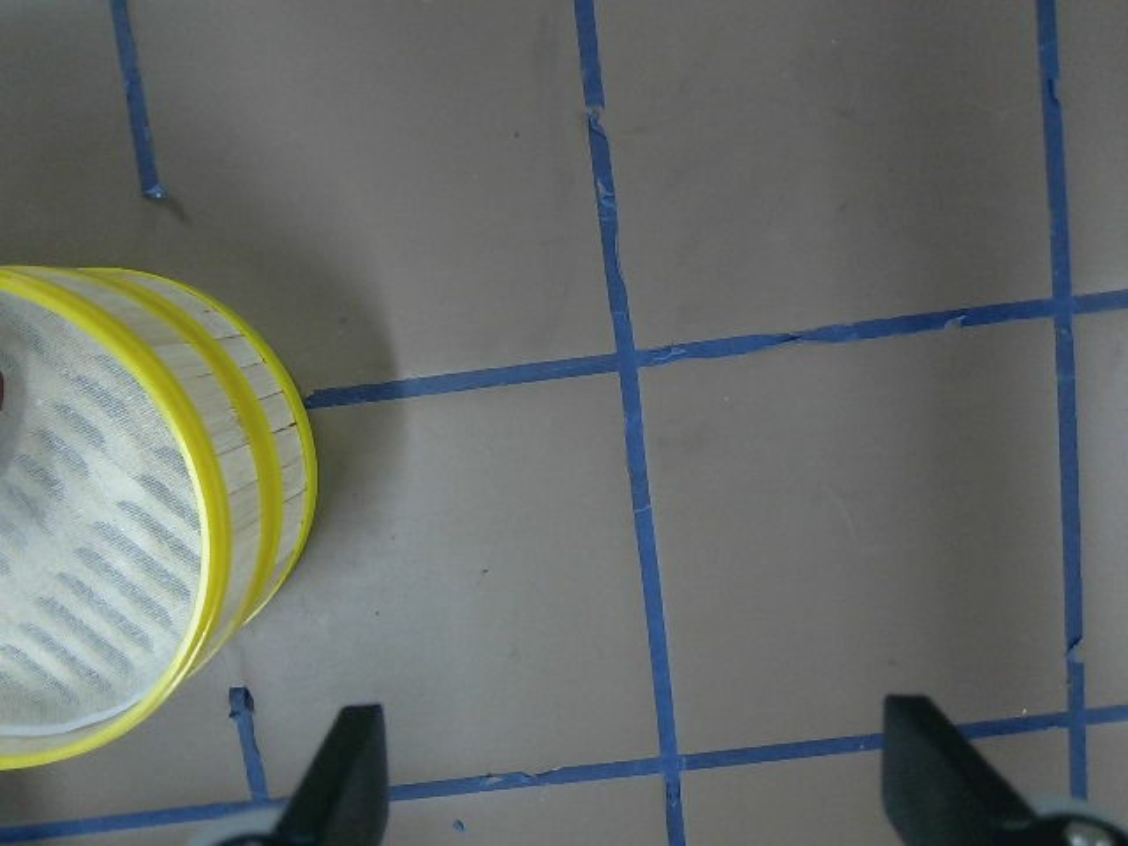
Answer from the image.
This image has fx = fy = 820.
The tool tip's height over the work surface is 11.7 inches.
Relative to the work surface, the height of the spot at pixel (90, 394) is 3.6 inches.
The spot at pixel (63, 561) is 3.5 inches above the work surface.
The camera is 17.6 inches above the work surface.
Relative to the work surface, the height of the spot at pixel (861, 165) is 0.0 inches.
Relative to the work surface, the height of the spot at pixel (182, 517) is 3.6 inches.
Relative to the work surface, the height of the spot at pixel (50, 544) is 3.5 inches.
